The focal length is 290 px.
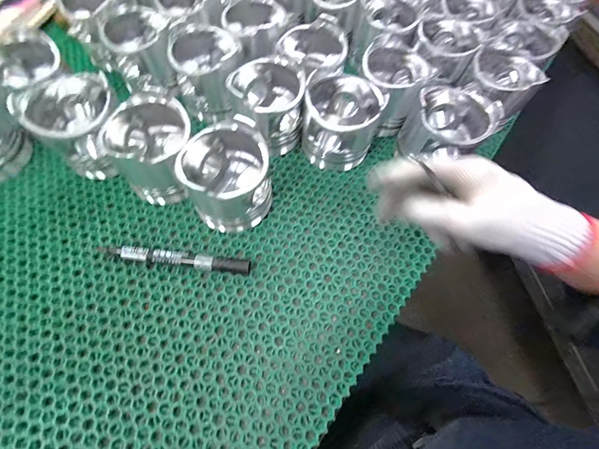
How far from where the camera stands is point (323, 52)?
413 millimetres

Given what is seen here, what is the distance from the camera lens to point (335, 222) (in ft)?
1.138

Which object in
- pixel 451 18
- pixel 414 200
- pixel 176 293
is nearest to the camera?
pixel 414 200

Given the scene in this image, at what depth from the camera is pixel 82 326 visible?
282 millimetres

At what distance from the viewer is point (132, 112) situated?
1.042 ft

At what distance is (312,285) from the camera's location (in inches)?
12.33

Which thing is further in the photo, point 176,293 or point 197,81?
point 197,81

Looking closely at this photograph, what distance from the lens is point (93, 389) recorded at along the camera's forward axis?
260 mm

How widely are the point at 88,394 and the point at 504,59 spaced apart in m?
0.635

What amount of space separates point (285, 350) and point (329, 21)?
0.399 metres

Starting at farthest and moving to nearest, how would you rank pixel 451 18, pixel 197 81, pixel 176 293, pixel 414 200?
pixel 451 18 > pixel 197 81 > pixel 176 293 > pixel 414 200

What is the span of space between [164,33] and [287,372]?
1.353 ft

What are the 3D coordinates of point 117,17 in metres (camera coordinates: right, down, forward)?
(-0.230, -0.261, 0.361)

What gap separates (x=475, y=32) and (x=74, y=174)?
56.7 centimetres

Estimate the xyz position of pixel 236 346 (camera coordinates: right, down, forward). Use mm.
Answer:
(-62, 121, 284)

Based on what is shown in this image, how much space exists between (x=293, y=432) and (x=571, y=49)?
36.02 inches

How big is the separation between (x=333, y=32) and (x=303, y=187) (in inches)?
8.17

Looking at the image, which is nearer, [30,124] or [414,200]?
[414,200]

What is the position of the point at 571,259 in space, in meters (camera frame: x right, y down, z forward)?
(0.205, 0.027, 0.217)

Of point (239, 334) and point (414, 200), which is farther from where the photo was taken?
point (239, 334)

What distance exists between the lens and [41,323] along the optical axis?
0.282m

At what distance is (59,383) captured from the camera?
10.26 inches

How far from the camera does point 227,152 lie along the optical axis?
1.087 ft
